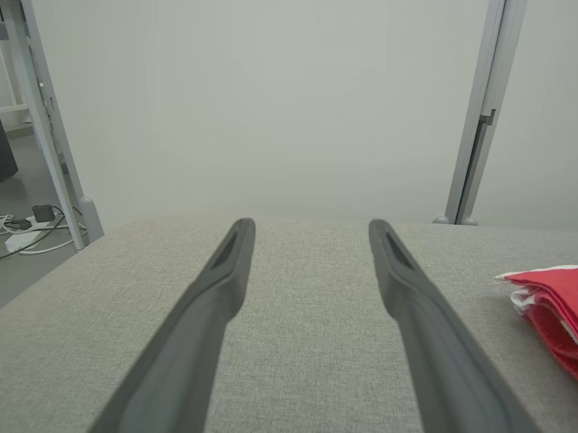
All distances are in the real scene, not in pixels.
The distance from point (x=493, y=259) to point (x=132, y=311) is 40 centimeters.
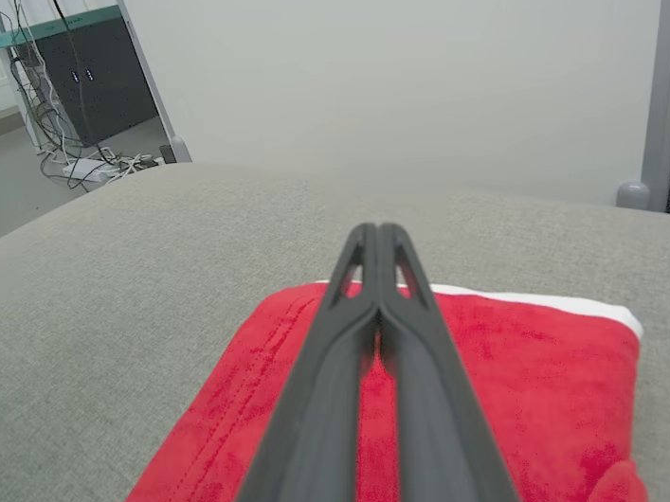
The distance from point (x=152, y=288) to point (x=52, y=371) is 8 centimeters.
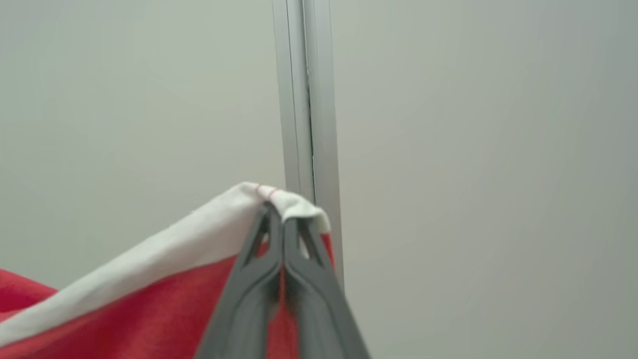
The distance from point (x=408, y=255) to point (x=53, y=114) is 57 centimeters.
